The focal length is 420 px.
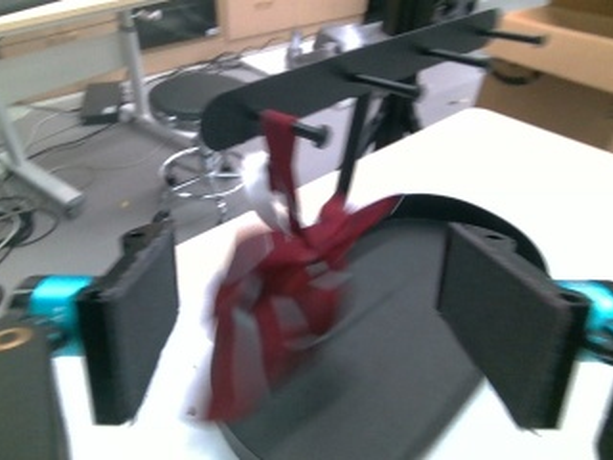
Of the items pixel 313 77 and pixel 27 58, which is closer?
pixel 313 77

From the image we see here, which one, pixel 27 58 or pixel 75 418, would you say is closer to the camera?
pixel 75 418

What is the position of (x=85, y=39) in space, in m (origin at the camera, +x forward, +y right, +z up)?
(1.554, -0.871, 0.751)

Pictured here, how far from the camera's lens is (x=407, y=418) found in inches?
10.48

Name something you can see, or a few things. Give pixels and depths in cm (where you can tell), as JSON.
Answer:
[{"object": "cloth", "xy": [284, 288]}, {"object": "tray", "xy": [397, 382], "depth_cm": 28.6}, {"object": "cardboard box", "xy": [590, 58], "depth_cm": 140.7}, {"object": "peg", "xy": [313, 133], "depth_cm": 16.2}]

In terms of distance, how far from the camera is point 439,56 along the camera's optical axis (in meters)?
0.253

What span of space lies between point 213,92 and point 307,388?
1117 millimetres

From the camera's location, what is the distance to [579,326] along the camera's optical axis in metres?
0.073

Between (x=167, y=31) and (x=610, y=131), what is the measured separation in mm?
2241

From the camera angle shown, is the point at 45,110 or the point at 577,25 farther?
the point at 45,110

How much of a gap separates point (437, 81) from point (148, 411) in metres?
2.598

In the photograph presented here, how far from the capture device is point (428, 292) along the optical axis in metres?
0.353

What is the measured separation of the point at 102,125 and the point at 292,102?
208.3 centimetres

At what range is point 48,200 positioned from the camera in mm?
1455

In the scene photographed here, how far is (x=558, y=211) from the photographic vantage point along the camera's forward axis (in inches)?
17.79

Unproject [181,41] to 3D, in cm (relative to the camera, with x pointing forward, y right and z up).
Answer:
(250.6, -77.9, 116.9)

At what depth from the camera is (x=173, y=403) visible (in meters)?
0.262

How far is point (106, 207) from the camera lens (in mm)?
1461
